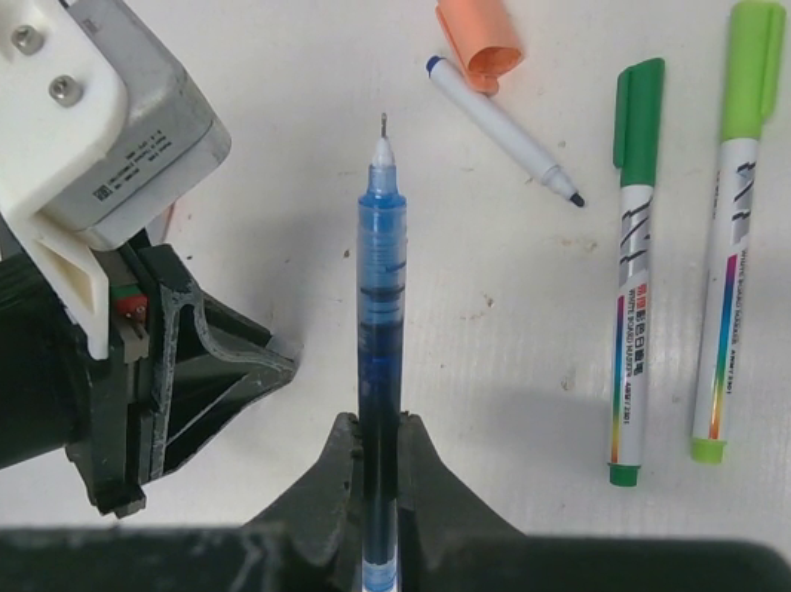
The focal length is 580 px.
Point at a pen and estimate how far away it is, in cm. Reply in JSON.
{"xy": [643, 80], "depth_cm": 18.6}
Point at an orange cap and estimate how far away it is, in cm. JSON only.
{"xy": [478, 28], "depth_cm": 20.5}
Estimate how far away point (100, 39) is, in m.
0.114
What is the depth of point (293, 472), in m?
0.276
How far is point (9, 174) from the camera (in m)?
0.114
